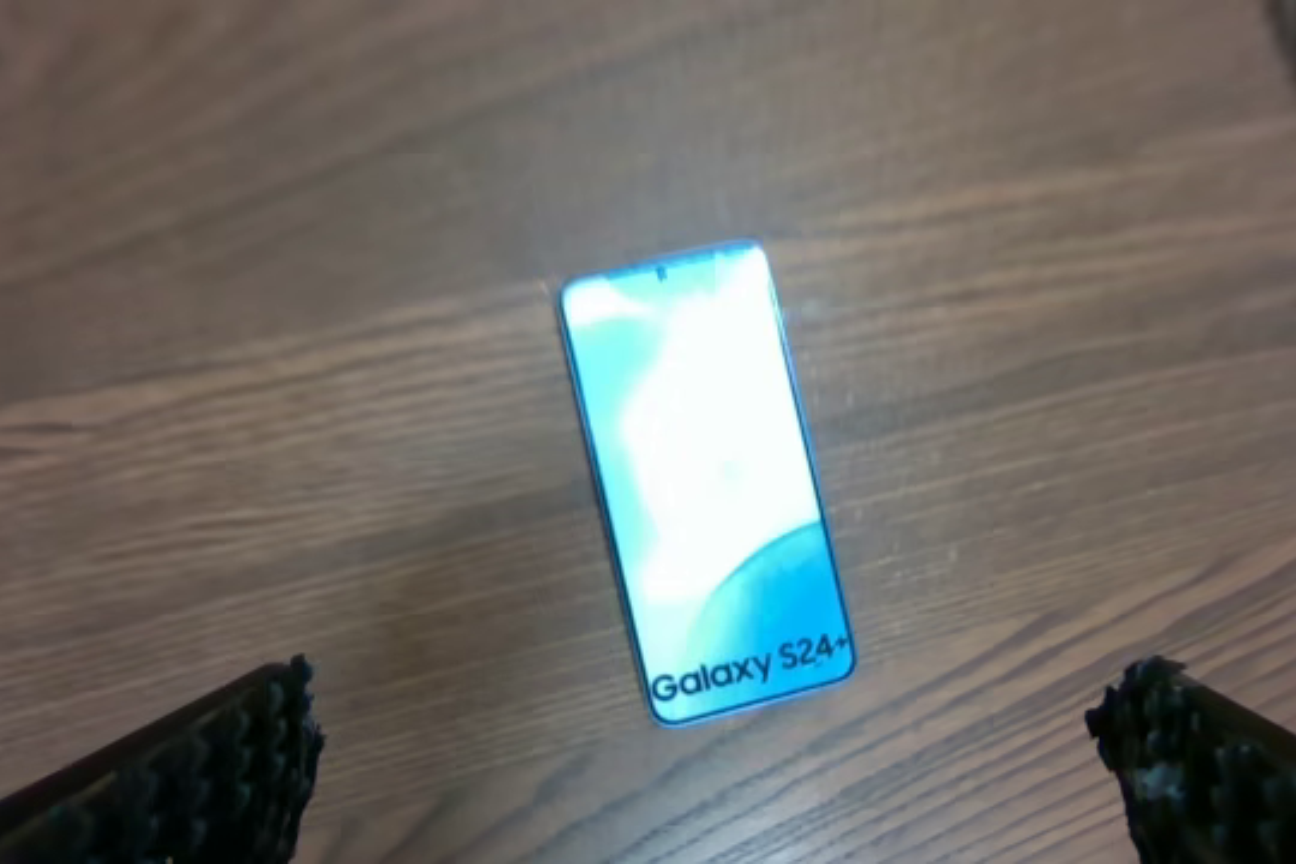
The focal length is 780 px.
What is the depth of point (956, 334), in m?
0.293
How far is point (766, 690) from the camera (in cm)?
27.0
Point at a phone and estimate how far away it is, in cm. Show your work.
Position in the image: (673, 322)
Opposite edges: (657, 261), (757, 703)
Size in the image = √((757 - 657)² + (703 - 261)²) = 453 px
True size ≈ 15.8 cm
Depth = focal length · true size / size in the image = 780 · 15.8 / 453 = 27.2 cm
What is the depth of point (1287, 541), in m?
0.305
